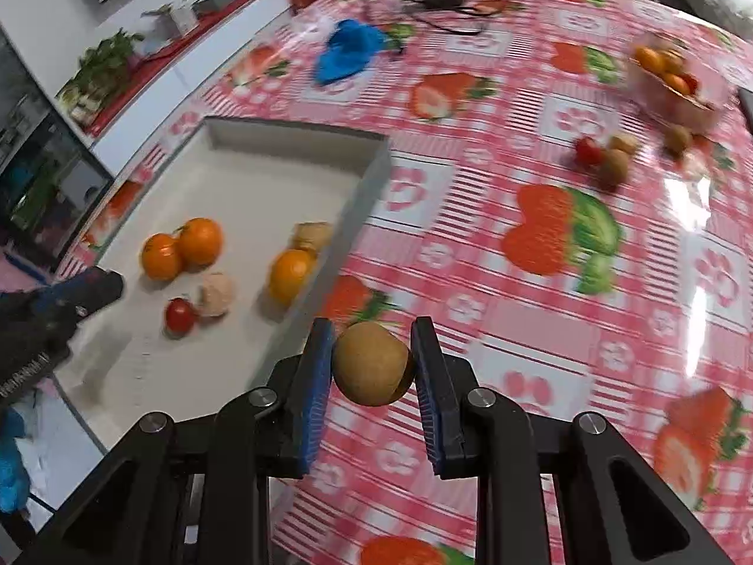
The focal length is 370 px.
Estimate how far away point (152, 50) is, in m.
1.477
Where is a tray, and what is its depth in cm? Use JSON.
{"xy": [249, 161], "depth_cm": 32.4}
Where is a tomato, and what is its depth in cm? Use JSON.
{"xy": [179, 314], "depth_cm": 21.8}
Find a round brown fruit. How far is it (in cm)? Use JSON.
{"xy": [371, 364], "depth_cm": 9.9}
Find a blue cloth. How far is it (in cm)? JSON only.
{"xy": [349, 47], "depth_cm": 39.8}
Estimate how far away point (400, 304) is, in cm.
21.8
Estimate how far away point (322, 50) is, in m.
0.436
